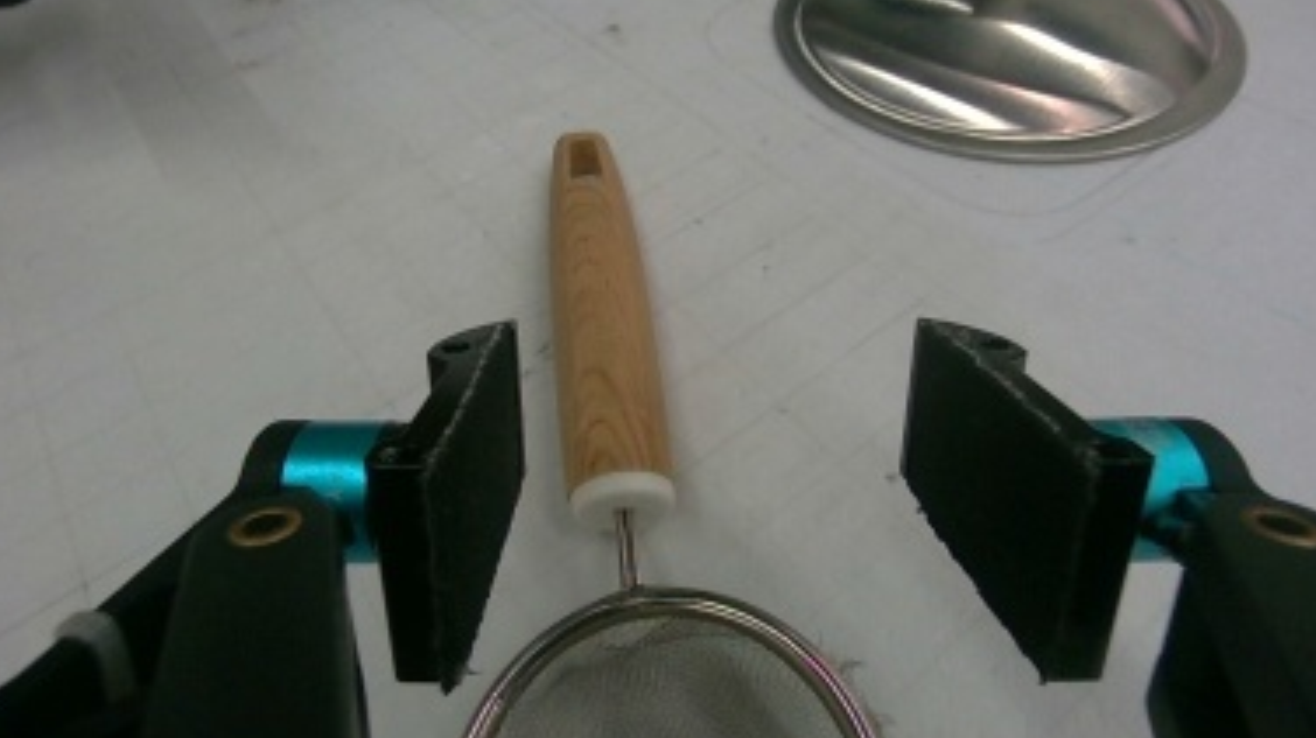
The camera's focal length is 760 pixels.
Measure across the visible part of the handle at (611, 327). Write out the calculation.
Physical size ≈ 2.1 cm
Edges: (555, 333), (649, 324)
Size in the image = √((649 − 555)² + (333 − 324)²) = 94 px
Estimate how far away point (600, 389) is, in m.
0.15
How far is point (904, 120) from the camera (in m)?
0.23
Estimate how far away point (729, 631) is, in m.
0.14
